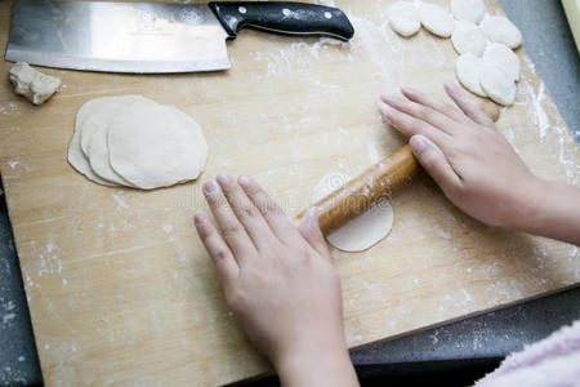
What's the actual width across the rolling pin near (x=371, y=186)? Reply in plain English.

The true width of the rolling pin near (x=371, y=186) is 1.2 in.

